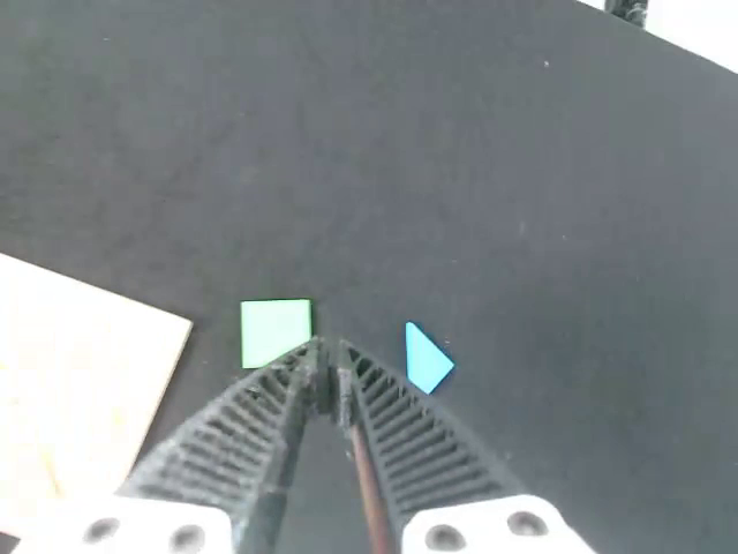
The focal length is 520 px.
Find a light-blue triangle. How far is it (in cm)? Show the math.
Location: (429, 364)
Opposite edges: (407, 369), (433, 343)
Size in the image = sqrt((433 - 407)^2 + (369 - 343)^2) = 37 px
Actual size ≈ 2.1 cm
Depth = focal length * actual size / size in the image = 520 * 2.1 / 37 = 29.5 cm
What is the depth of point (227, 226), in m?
0.29
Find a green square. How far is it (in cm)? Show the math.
Location: (275, 326)
Opposite edges: (242, 334), (310, 331)
Size in the image = sqrt((310 - 242)^2 + (334 - 331)^2) = 68 px
Actual size ≈ 3.7 cm
Depth = focal length * actual size / size in the image = 520 * 3.7 / 68 = 28.3 cm
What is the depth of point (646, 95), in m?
0.34
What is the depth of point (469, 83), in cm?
32.4
